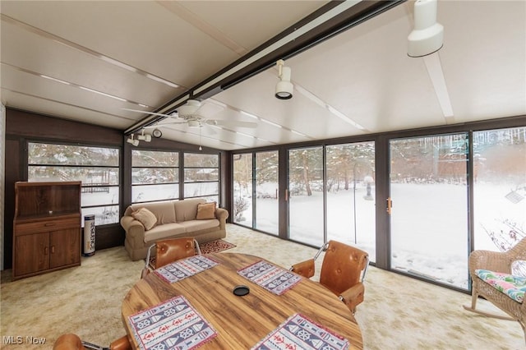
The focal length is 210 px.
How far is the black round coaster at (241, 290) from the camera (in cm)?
153.6
